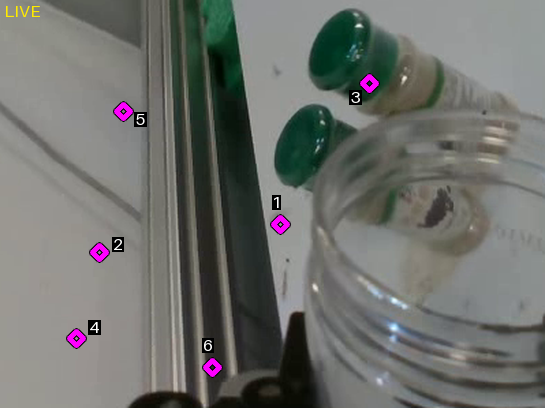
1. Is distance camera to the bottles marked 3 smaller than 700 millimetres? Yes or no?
Yes.
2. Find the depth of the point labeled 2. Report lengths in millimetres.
760 millimetres.
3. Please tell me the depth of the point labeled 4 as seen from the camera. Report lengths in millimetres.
684 millimetres.
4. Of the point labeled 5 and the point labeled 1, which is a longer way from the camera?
The point labeled 5.
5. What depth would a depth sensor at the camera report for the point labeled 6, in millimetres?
629 millimetres.
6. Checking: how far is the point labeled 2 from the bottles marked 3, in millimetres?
465 millimetres.
